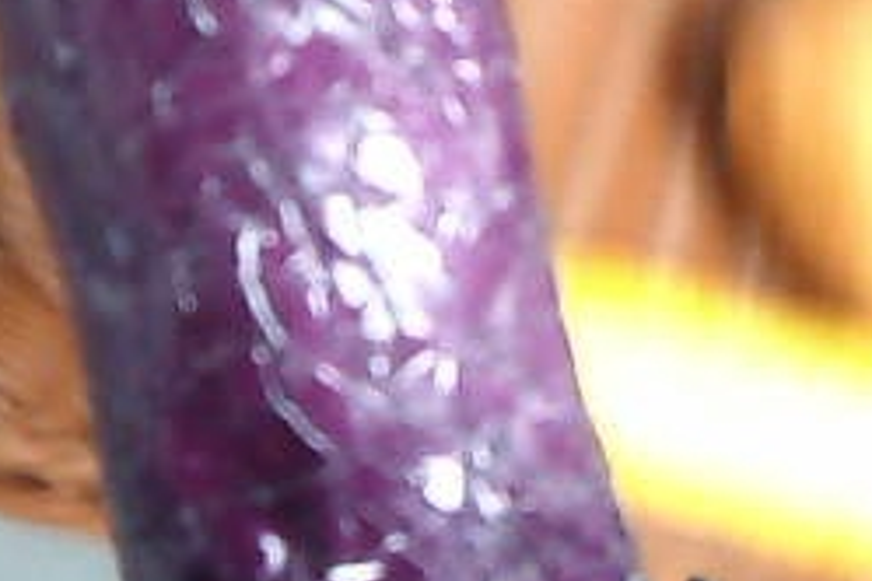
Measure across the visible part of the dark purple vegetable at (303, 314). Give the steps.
Actual span ≈ 2.7 cm
Edge pixels: (89, 371), (546, 251)
Span in pixels = sqrt((546 - 89)^2 + (371 - 251)^2) = 472 px
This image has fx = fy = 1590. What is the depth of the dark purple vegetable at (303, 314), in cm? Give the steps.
Depth = focal length * actual span / span in pixels = 1590 * 2.7 / 472 = 9.1 cm
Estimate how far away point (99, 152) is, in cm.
8.6
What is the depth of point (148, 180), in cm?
8.5
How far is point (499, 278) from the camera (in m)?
0.086
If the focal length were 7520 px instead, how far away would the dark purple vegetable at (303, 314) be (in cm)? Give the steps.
Depth = focal length * actual span / span in pixels = 7520 * 2.7 / 472 = 43.0 cm
